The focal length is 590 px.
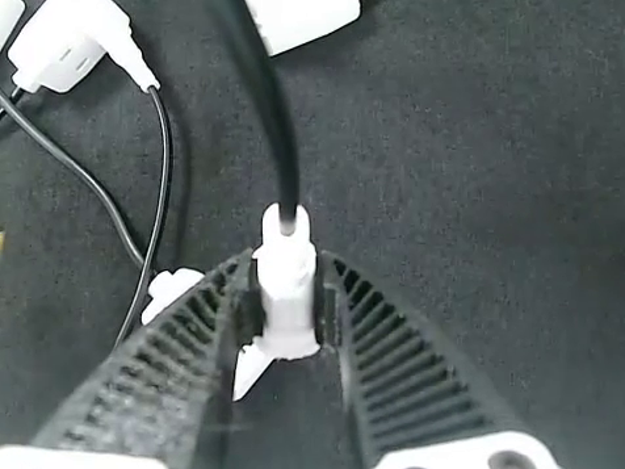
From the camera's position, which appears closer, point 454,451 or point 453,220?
point 454,451

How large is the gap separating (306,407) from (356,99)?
12.8 centimetres

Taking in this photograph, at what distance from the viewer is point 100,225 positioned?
264 millimetres

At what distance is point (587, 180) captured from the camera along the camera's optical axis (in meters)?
0.23

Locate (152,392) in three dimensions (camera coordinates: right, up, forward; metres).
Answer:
(-0.024, -0.024, 0.092)

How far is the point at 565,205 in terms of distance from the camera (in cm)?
23.1

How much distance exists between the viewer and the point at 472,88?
24.6 centimetres

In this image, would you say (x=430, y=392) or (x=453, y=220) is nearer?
(x=430, y=392)

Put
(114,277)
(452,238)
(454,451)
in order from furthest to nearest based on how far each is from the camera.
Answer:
(114,277) > (452,238) > (454,451)

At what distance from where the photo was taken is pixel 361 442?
8.5 cm

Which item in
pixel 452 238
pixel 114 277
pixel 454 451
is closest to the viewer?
pixel 454 451

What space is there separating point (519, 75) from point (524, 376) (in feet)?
0.39

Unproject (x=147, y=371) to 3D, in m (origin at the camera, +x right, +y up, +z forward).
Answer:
(-0.026, -0.021, 0.096)

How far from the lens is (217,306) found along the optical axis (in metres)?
0.12

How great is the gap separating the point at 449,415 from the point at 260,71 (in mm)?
56

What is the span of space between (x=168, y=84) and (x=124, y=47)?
0.083ft

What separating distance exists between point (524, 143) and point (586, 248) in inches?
1.85

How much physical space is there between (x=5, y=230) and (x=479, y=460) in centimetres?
25.1

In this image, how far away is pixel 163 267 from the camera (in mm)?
255

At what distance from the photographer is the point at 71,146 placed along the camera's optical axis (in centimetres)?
27.3

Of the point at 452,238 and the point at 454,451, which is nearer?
the point at 454,451

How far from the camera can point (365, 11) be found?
0.26 meters

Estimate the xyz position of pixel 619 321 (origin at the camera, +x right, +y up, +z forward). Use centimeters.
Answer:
(11.2, -3.1, 22.1)
